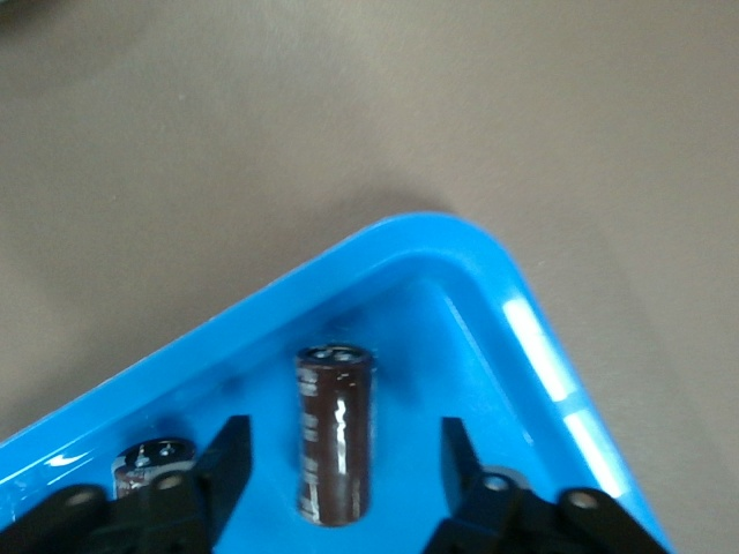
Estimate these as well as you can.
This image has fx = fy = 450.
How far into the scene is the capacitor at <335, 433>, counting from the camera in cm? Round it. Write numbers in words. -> sixteen centimetres
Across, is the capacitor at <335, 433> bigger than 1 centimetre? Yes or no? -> yes
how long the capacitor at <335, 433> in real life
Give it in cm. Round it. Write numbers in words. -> seven centimetres
